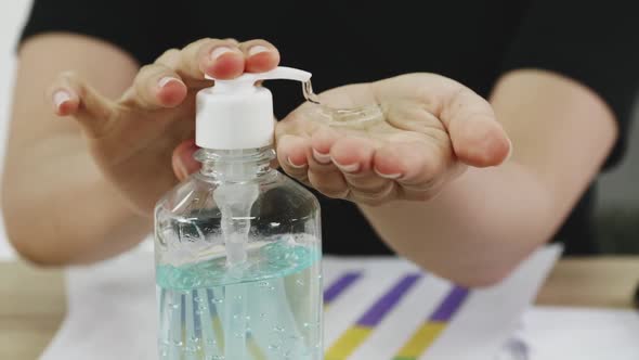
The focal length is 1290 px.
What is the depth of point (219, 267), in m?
0.554
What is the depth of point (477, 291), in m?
0.815
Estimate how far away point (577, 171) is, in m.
0.815
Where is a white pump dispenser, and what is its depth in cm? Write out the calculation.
Location: (239, 111)
Endpoints: (195, 141), (303, 71)
Size in pixels = sqrt((303 - 195)**2 + (141 - 71)**2) = 129 px
Real size ~ 5.2 cm
Depth = focal length * real size / size in pixels = 1290 * 5.2 / 129 = 52.0 cm
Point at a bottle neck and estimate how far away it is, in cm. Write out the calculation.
Location: (235, 163)
Endpoints: (196, 159), (274, 157)
Size in pixels = sqrt((274 - 196)**2 + (159 - 157)**2) = 78 px
Real size ~ 3.3 cm
Depth = focal length * real size / size in pixels = 1290 * 3.3 / 78 = 54.6 cm
